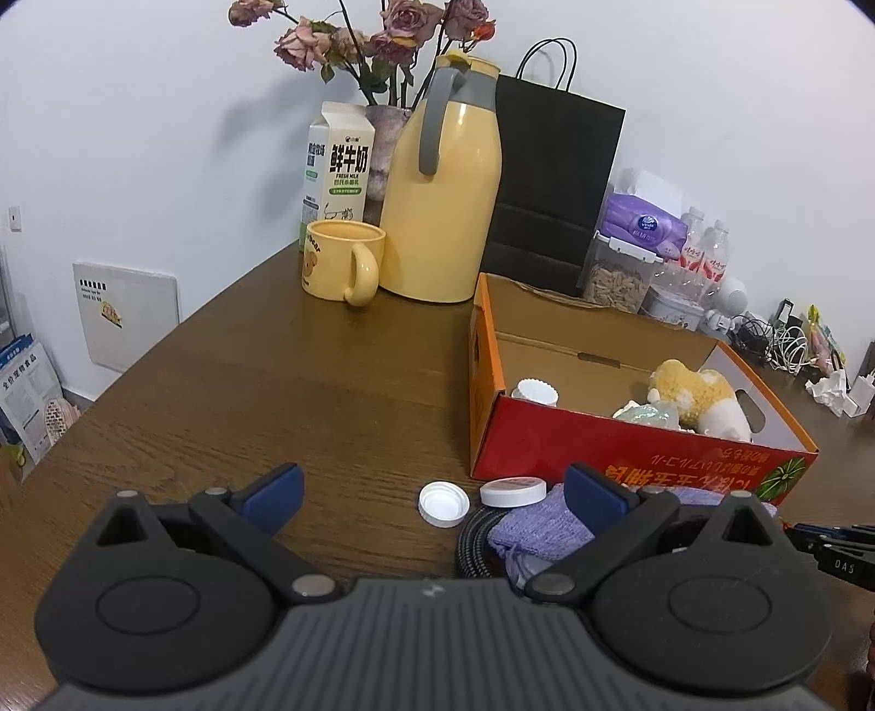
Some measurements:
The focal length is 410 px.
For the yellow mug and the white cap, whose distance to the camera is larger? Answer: the yellow mug
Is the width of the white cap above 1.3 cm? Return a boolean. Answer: true
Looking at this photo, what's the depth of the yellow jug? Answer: 44.9 cm
